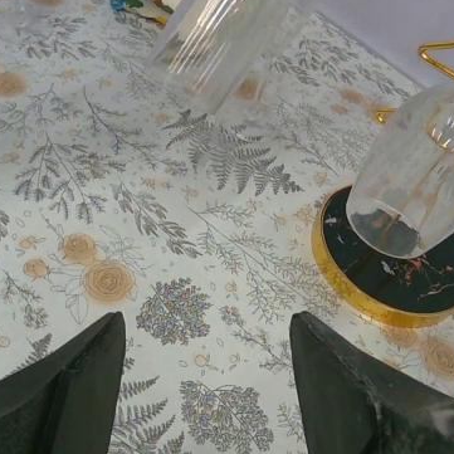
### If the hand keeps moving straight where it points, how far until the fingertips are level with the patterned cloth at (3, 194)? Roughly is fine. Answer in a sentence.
Measured along the approach axis, the fingertips are short of the patterned cloth at (3, 194) by 24cm.

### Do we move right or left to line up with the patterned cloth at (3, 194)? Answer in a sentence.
To grasp the patterned cloth at (3, 194), the jaws have to slide left.

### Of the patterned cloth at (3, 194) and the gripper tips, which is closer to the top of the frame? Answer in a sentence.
The patterned cloth at (3, 194) is closer to the top edge than the gripper tips.

